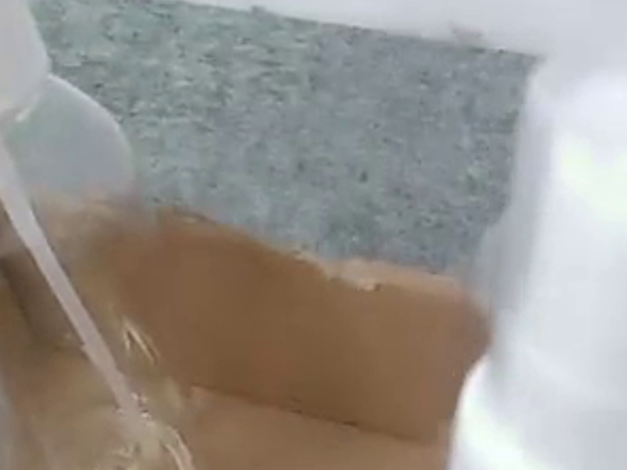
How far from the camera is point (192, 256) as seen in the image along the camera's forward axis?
212mm

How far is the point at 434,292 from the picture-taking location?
0.194m

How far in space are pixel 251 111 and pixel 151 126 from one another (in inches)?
1.19

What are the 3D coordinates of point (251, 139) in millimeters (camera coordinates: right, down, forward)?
(-18, -28, 300)

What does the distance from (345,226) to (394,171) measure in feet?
0.090

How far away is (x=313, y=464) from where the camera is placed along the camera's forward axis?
0.725ft

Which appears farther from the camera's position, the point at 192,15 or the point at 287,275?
the point at 192,15

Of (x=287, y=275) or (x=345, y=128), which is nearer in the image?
(x=287, y=275)

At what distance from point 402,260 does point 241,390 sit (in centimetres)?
6.1

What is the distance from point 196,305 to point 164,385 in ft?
0.082

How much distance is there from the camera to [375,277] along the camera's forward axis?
198 mm

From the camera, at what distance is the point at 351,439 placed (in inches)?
8.84

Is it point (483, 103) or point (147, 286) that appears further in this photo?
point (483, 103)

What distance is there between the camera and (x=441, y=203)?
281mm

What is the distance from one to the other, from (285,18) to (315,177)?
77 mm

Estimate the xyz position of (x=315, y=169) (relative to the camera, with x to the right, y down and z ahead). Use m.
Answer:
(0.001, -0.019, 0.290)

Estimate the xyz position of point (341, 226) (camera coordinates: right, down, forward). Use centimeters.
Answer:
(0.8, -0.2, 27.4)

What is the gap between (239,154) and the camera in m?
0.295

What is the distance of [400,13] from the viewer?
33.0 centimetres

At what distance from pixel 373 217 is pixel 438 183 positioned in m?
0.024

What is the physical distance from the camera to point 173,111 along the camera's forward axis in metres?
0.309
